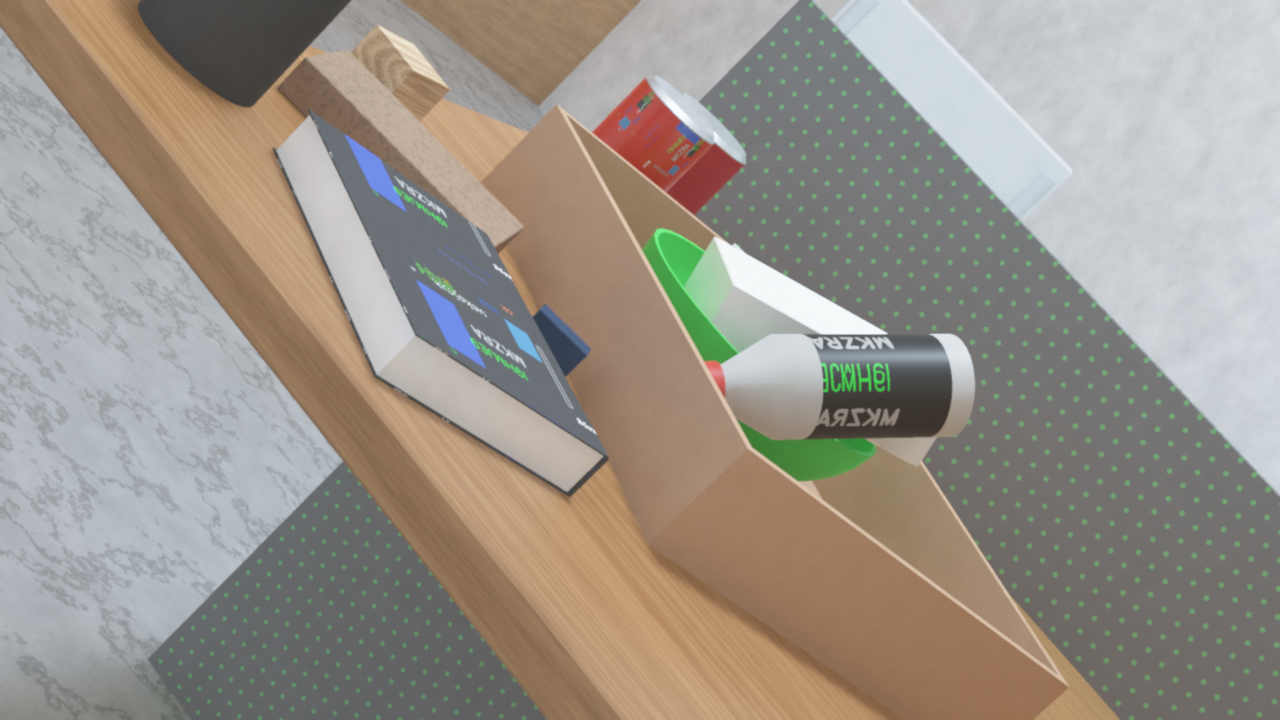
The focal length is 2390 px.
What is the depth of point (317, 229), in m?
1.223
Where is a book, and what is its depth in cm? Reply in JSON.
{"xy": [437, 307], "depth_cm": 118.3}
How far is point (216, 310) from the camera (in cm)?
300.8
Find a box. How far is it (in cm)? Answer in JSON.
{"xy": [394, 137], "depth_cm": 139.1}
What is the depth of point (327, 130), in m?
1.274
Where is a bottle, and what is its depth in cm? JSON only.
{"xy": [850, 386], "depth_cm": 136.8}
